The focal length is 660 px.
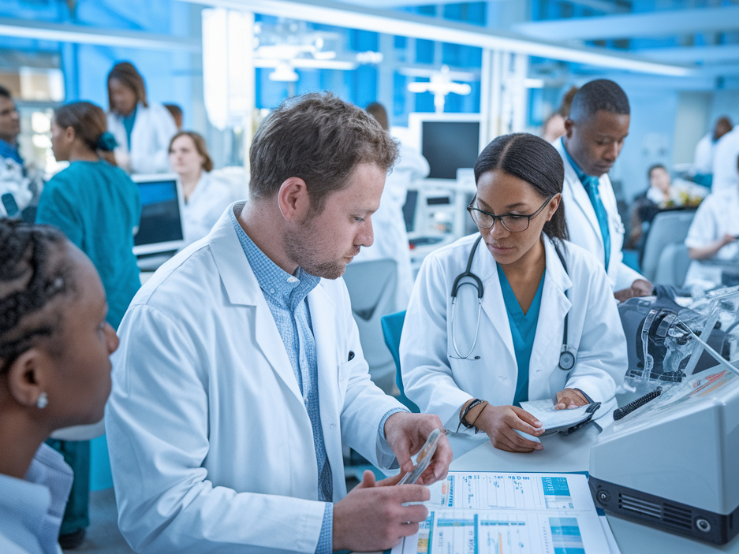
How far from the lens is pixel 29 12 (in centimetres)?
582

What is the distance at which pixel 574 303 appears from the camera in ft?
5.68

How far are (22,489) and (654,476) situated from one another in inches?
35.9

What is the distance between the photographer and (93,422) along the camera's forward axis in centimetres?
81

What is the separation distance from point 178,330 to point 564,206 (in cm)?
142

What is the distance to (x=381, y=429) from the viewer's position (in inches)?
54.1

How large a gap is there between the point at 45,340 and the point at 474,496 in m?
0.78

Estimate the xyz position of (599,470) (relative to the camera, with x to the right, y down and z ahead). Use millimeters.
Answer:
(393, 331, 1137)

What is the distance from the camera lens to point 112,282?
2.68 metres

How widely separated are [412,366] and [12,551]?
3.71 ft

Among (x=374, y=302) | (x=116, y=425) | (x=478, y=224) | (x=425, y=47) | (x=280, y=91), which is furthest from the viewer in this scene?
(x=425, y=47)

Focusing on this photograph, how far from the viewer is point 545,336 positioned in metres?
1.67

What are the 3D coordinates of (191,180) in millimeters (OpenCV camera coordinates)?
(-1090, -594, 4079)

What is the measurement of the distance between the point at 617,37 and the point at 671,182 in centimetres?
182

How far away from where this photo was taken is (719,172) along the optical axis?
21.9 ft

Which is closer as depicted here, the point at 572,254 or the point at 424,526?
the point at 424,526

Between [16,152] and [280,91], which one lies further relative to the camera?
[280,91]

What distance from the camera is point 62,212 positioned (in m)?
2.53

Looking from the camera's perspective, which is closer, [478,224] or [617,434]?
[617,434]

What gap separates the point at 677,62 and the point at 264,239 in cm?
801

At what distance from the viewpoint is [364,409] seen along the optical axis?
1.43 metres

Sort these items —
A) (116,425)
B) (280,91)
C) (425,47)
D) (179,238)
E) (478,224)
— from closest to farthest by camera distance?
1. (116,425)
2. (478,224)
3. (179,238)
4. (280,91)
5. (425,47)

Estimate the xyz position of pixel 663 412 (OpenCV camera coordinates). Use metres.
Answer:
(0.50, 0.23, 1.12)
